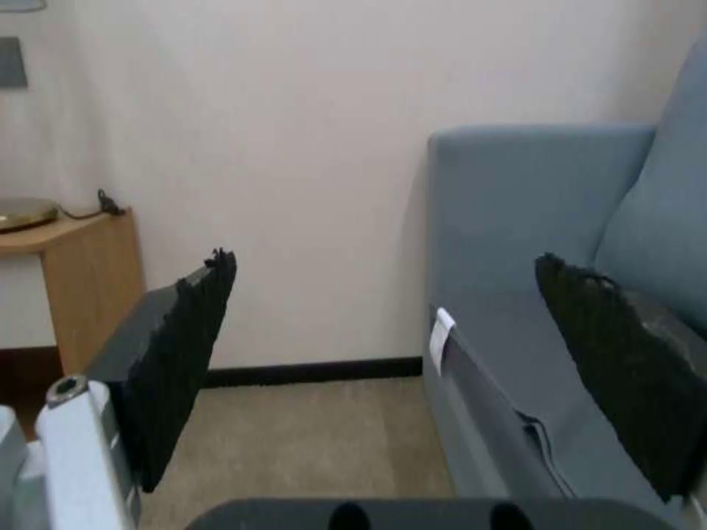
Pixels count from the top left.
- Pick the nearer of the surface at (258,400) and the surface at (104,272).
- The surface at (104,272).
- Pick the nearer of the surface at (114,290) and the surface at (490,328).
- The surface at (490,328).
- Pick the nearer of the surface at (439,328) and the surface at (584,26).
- The surface at (439,328).
